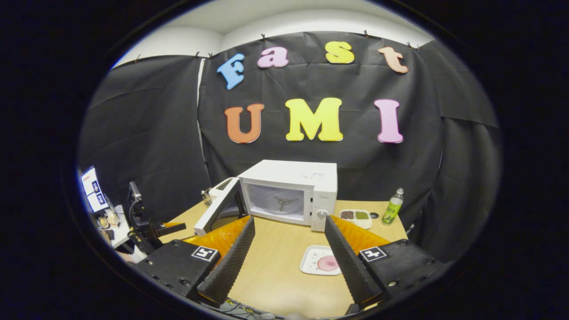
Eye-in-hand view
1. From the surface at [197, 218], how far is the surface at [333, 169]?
786 mm
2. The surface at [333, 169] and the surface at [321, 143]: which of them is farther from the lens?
the surface at [321, 143]
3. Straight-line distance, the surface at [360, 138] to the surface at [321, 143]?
246 mm
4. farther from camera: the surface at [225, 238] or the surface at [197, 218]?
the surface at [197, 218]
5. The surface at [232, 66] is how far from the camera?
759 mm
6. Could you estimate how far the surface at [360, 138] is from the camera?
734 mm
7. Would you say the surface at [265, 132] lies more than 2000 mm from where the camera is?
nope
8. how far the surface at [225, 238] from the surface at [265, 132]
844 mm
